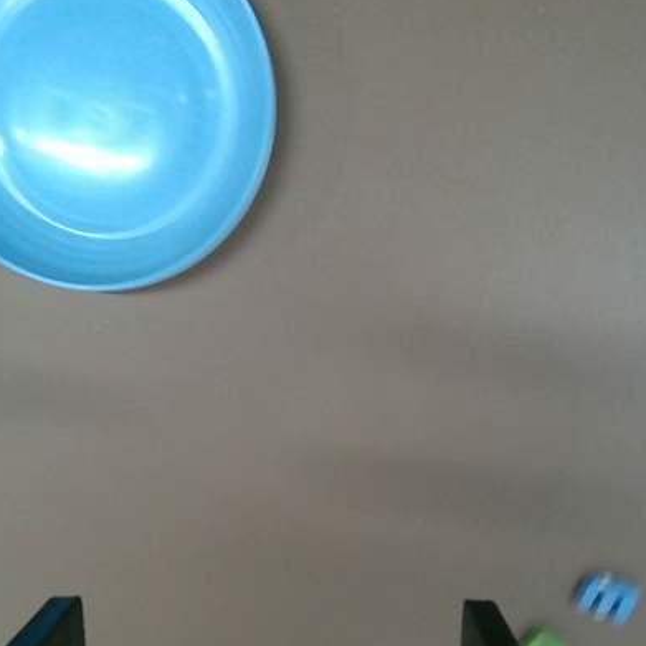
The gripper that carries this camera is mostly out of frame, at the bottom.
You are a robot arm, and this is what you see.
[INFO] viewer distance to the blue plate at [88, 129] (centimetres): 36.3
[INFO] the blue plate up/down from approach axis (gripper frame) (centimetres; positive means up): 19.4
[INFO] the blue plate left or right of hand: left
